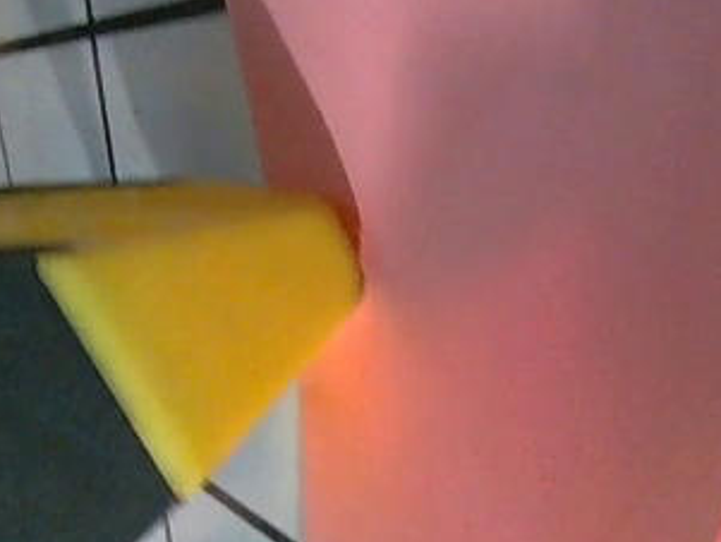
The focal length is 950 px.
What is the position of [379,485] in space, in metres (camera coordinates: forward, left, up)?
(0.144, -0.003, -0.033)

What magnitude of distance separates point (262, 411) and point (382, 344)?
0.070 ft

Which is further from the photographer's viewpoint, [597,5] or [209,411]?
[209,411]

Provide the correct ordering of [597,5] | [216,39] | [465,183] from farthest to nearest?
[216,39] → [465,183] → [597,5]

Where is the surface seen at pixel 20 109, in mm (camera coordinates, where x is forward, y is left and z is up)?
(285, 96, 46)

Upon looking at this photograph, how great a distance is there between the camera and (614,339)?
3.93 inches

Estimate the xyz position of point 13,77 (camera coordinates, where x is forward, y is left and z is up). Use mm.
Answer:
(286, 98, 54)

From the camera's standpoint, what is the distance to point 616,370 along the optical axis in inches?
3.95

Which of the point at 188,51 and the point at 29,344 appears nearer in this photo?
the point at 29,344

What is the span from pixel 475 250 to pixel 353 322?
0.03 metres

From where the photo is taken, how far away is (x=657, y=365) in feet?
0.31

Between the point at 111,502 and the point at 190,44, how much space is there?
90 millimetres

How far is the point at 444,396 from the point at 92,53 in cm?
13.8

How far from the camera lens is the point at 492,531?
12.2cm

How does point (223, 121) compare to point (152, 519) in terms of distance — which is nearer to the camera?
point (152, 519)

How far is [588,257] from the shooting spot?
102mm

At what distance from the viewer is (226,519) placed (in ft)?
0.69

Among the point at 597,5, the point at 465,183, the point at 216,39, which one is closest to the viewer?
the point at 597,5

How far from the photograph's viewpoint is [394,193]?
0.13 meters

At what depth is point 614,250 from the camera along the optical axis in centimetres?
9.8

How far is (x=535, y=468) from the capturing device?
0.11 m

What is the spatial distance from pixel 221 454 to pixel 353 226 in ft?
0.13
